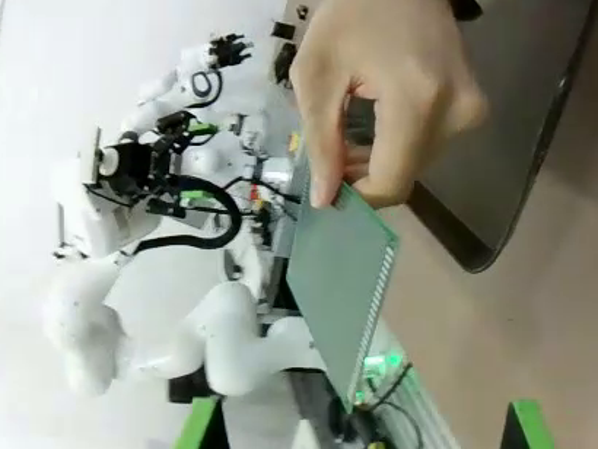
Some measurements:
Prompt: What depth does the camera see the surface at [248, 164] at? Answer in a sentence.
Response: In camera coordinates, the surface at [248, 164] has a depth of 85.1 inches.

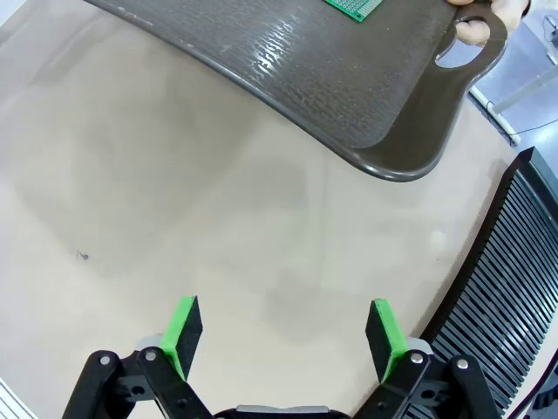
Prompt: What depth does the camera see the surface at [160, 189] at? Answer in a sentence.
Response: In camera coordinates, the surface at [160, 189] has a depth of 10.1 inches.

